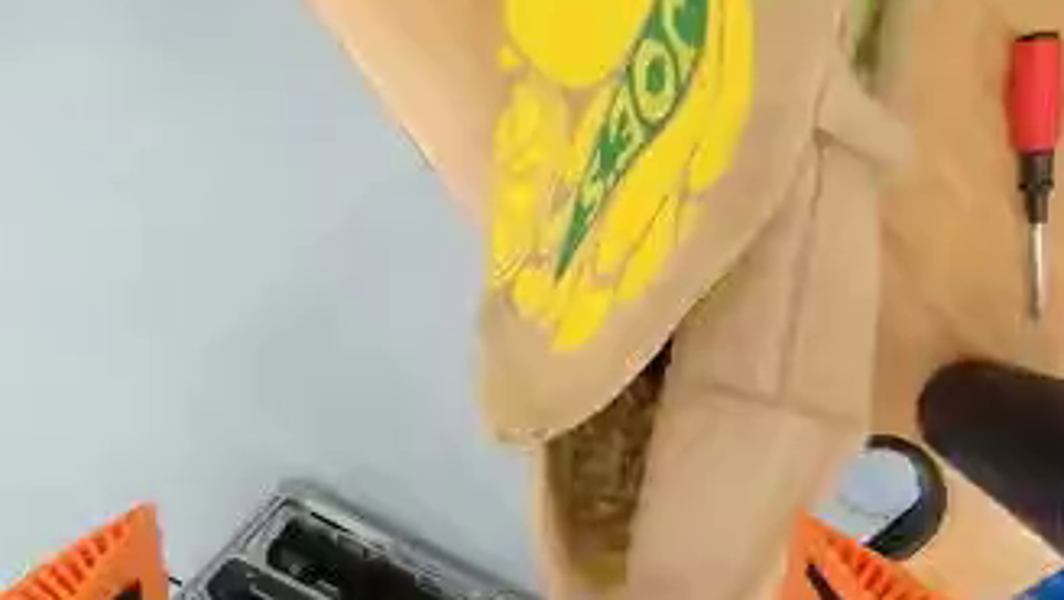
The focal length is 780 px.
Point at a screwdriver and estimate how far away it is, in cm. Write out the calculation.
Pixel: (1036, 85)
Edges: (1034, 34), (1034, 316)
Span in the image = 316 - 34 = 282 px
Real span ≈ 17.2 cm
Depth = focal length × real span / span in the image = 780 × 17.2 / 282 = 47.6 cm
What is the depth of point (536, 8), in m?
0.41
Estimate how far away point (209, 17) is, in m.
1.20
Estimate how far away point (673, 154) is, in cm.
28.4
